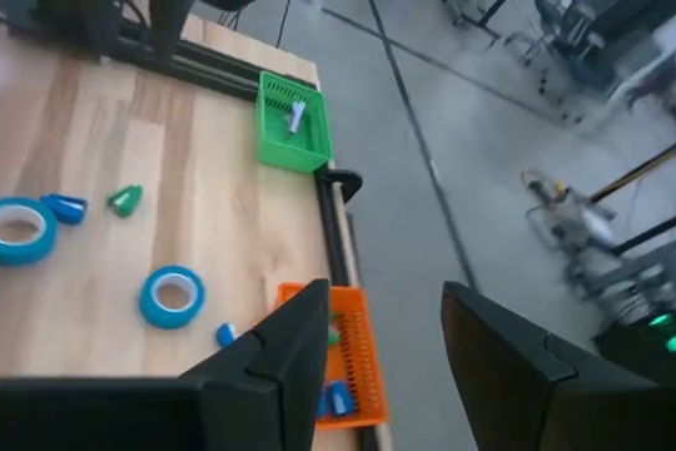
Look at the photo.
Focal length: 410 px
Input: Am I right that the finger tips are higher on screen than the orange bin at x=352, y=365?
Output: yes
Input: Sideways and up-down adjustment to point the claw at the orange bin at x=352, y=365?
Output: left by 0.7 cm, down by 26.8 cm
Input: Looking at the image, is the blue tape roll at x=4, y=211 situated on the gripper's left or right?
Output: left
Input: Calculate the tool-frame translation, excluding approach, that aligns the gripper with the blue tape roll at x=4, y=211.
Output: left by 33.0 cm, down by 6.1 cm
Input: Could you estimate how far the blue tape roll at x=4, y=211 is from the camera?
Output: 37.3 cm
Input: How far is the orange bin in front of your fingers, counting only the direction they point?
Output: 30.0 cm
